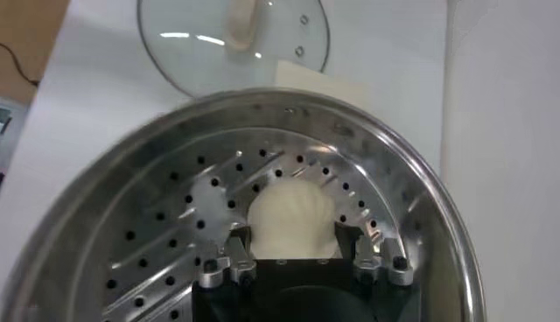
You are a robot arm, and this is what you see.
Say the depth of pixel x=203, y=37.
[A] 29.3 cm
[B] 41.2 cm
B
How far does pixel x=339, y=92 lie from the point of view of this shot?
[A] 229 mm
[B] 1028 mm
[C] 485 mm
A
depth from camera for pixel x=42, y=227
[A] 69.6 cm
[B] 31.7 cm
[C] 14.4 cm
C
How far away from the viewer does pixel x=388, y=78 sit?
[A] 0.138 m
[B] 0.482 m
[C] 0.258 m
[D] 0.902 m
B
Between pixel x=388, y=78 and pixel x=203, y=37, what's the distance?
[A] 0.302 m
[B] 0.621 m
A
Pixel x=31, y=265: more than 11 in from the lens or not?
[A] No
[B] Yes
A
